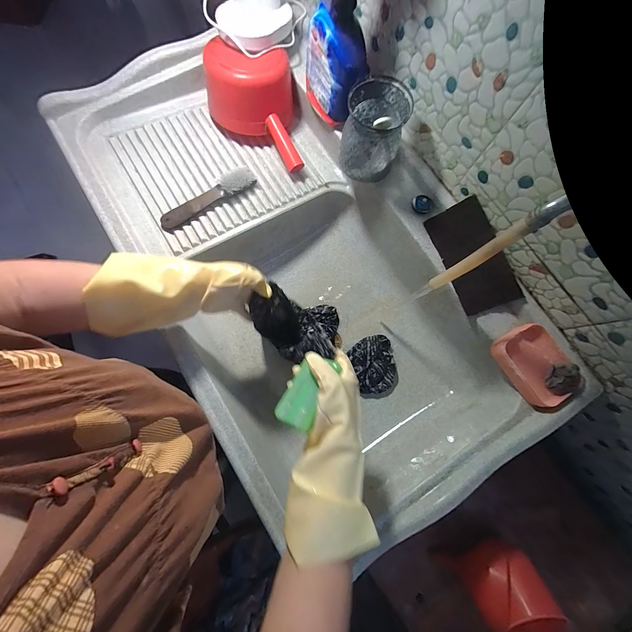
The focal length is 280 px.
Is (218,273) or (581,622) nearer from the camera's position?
(218,273)

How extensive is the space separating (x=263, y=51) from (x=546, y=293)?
667 mm

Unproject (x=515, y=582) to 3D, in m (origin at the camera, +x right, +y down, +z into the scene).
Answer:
(0.327, 0.437, 0.453)

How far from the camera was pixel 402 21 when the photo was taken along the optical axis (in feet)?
1.307

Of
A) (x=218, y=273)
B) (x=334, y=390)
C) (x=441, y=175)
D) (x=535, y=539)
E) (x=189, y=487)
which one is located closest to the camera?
(x=189, y=487)

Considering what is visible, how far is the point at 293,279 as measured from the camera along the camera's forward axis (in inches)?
27.26

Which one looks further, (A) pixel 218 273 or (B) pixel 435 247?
(B) pixel 435 247

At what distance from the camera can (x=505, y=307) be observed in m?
0.487

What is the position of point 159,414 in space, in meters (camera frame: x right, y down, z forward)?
(-0.155, 0.098, 0.275)

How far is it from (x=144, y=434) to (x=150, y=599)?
0.118 metres

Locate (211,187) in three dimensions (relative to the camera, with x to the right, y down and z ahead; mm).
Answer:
(-215, -263, 568)

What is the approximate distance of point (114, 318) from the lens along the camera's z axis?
361 mm

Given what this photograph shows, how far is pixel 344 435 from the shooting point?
0.327 meters

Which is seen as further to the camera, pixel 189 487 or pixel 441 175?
pixel 441 175

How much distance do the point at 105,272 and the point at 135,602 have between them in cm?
33.5

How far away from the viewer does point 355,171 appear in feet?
1.688

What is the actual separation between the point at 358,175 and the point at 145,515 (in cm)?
55.9

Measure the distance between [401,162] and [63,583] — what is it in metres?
0.653

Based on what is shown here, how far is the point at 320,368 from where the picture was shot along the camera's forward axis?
0.377 meters

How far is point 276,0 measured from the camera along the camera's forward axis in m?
0.521

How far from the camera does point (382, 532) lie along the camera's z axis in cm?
41.8

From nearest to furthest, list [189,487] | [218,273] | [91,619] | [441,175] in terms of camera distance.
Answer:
[91,619] → [189,487] → [218,273] → [441,175]

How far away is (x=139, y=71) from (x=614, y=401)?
3.444 ft
